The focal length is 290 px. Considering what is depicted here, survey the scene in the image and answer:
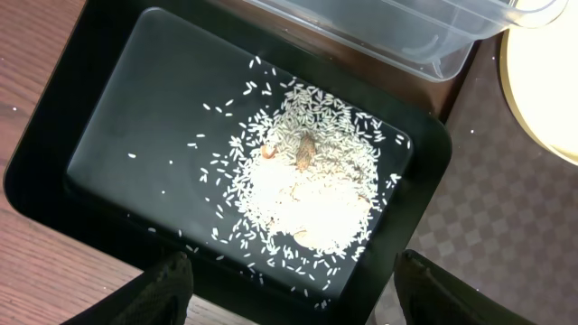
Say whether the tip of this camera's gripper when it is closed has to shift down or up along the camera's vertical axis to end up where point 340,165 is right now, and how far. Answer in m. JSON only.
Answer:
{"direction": "up", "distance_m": 0.032}

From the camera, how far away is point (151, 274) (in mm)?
76

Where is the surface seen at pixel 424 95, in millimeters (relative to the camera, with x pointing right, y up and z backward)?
(111, 57, -243)

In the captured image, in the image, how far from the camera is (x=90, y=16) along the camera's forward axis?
0.195 m

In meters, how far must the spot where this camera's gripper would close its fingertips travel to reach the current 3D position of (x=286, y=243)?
0.151

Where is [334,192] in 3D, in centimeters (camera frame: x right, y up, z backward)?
(3.5, -2.4, -24.0)

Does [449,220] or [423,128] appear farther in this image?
[449,220]

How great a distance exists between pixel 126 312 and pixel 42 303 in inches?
10.23

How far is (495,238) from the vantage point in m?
0.249

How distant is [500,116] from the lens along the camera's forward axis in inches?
9.60

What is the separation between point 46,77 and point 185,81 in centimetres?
11.4

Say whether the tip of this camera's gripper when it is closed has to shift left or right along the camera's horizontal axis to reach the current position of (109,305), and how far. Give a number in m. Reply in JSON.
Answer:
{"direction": "left", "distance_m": 0.038}

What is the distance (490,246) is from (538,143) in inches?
3.77

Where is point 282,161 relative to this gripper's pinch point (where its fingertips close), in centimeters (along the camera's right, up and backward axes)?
(-0.6, 3.5, -14.2)

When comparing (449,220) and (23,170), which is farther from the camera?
(449,220)

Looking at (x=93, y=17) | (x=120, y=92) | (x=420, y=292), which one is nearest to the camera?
(x=420, y=292)

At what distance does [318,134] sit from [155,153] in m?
0.132

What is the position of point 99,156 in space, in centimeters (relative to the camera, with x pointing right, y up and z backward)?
(-15.5, 0.5, -23.5)

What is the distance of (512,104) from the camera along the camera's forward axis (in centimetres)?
24.0

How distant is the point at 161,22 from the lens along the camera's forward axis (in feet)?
0.761

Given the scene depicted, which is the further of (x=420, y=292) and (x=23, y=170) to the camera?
(x=23, y=170)

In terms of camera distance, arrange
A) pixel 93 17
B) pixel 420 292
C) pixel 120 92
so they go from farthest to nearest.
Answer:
pixel 120 92 → pixel 93 17 → pixel 420 292

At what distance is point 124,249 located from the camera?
0.219m

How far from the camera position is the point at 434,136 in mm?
216

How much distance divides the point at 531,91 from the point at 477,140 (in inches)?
2.32

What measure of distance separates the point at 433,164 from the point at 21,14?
34.4 cm

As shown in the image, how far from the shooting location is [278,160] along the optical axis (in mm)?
237
